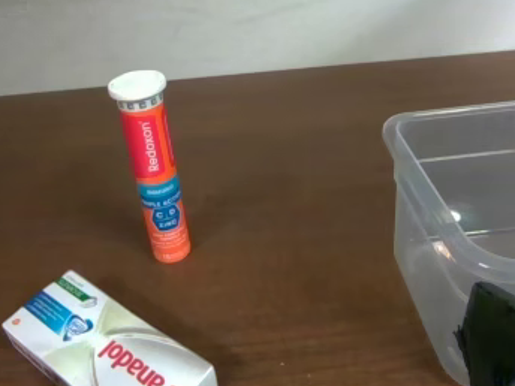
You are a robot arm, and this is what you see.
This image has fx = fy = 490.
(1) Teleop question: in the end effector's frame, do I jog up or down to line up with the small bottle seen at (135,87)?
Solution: Down.
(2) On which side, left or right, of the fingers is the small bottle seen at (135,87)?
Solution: Left.
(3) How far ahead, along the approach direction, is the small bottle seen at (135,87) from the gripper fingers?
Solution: Around 0.193 metres.
